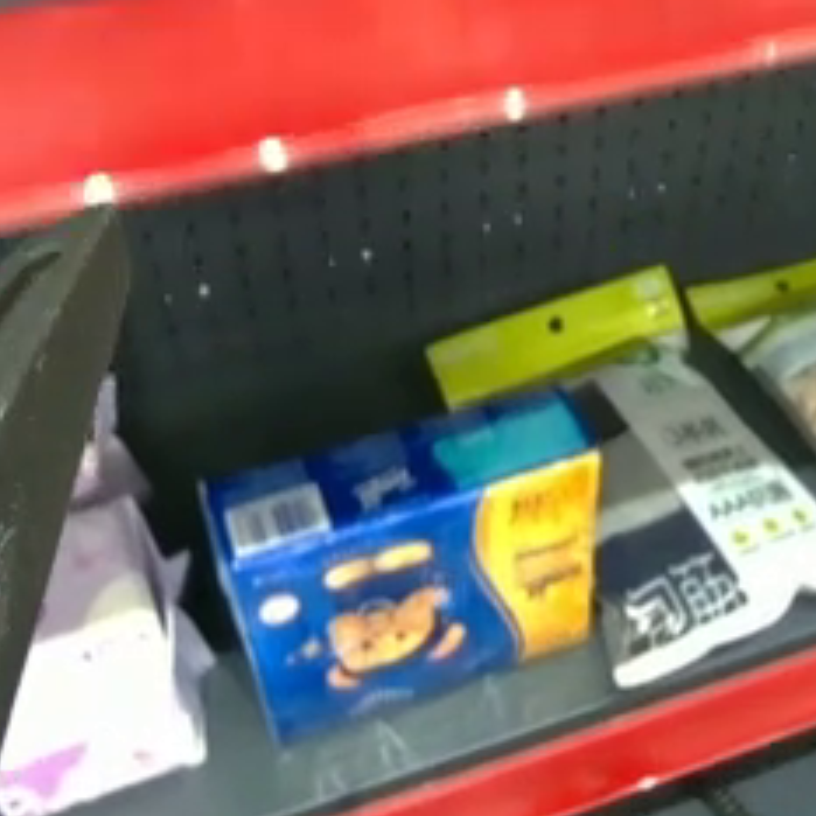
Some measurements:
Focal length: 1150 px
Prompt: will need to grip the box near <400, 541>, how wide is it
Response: roughly 6 inches

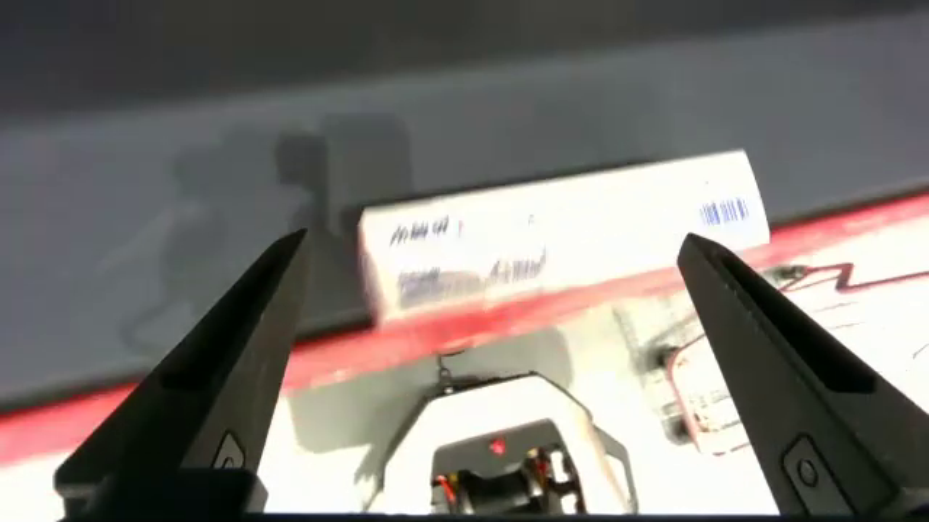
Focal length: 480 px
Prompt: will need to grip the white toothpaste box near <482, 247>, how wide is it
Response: roughly 2 inches

